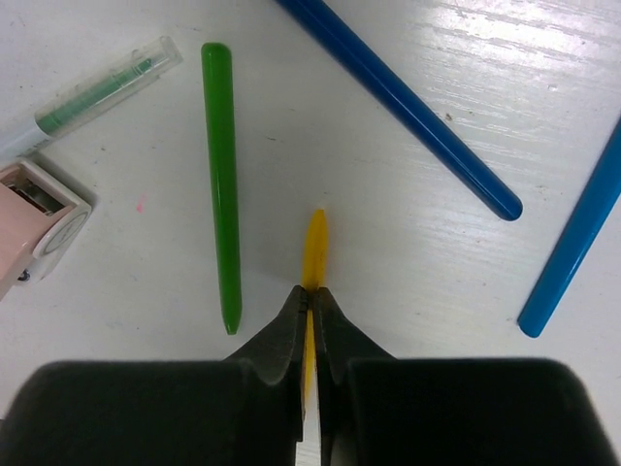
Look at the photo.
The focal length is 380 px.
In the camera's view, should the gripper head left or right to get from the green pen located at (x=216, y=55) to the lighter blue pen located at (x=603, y=189)?
right

When the green pen located at (x=216, y=55) and the dark blue pen located at (x=311, y=14) are slid together sideways, which edge of the dark blue pen located at (x=311, y=14) makes contact, left or right?
left

With sorted(objs, key=lambda o: o.x), would the lighter blue pen located at (x=603, y=189) appear after or before a detection at the image's centre column?
after

